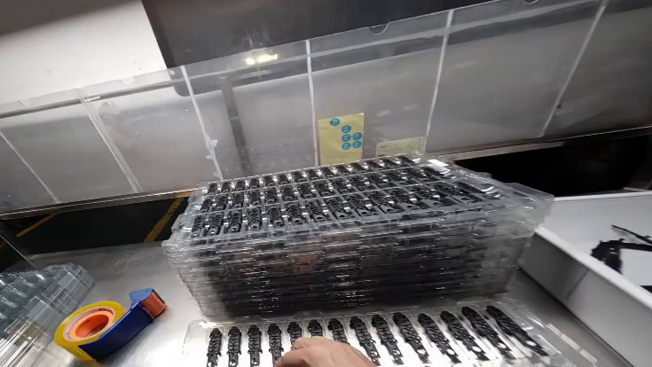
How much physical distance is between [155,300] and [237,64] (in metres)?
0.569

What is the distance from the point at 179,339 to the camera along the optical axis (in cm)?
33.8

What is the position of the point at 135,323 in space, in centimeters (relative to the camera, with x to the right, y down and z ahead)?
(-30.2, 29.8, 34.3)

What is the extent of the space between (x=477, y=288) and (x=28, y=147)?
94.8 cm

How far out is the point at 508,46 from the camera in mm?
638

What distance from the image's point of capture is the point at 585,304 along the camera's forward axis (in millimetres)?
425

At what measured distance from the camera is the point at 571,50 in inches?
26.30

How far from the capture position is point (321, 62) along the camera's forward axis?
570mm

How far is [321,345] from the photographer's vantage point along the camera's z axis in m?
0.269

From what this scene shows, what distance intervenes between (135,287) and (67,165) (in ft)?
1.349

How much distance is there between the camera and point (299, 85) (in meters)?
0.582

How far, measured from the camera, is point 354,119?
2.083 ft

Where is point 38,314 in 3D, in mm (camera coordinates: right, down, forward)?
(-486, 289, 316)

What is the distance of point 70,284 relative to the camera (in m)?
0.407

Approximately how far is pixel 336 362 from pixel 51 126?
0.748m

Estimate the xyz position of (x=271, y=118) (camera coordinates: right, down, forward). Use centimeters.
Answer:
(-11.6, -17.0, 60.0)

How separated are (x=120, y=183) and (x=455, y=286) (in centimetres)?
72.4
